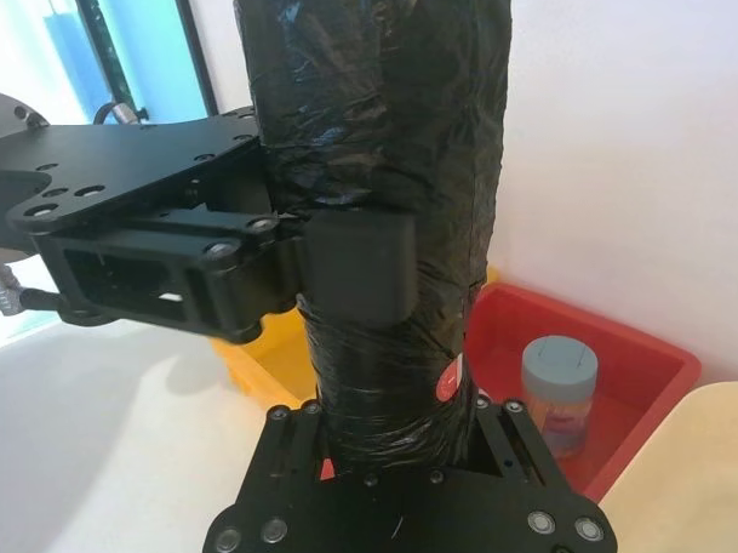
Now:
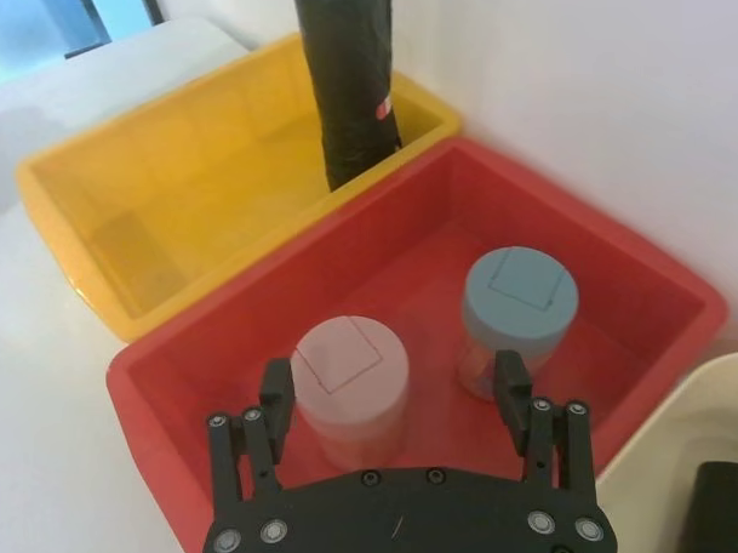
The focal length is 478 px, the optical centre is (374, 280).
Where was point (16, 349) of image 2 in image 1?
[185, 452]
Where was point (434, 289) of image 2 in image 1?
[495, 389]
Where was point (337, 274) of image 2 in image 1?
hidden
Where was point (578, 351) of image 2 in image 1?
[611, 418]
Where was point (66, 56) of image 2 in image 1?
hidden
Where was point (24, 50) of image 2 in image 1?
hidden
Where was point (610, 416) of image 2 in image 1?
[634, 428]
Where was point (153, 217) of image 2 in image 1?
[276, 358]
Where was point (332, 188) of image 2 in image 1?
hidden
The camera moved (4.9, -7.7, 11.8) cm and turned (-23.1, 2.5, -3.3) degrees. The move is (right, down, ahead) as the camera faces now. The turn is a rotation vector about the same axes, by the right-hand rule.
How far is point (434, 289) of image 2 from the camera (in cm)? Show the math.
Match in image 1: (495, 389)
Lens distortion: small
Corrected for the turn = (495, 389) rotated by (23.1, -2.5, 3.3) degrees = (471, 200)
Shift in y = 200 − 289 = -89 px
Pixels from centre = 200 − 280 = -80 px
Depth = (focal length × move down − pixels from centre × move ahead) ÷ shift = (478 × (-7.7) − (-80) × 11.8) ÷ (-89) = (-3680.6 − (-944)) ÷ (-89) = -2736.6 ÷ (-89) = 30.7 cm
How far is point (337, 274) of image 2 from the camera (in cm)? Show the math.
Match in image 1: hidden, so can't triangulate
Estimated depth ≈ 28.6 cm
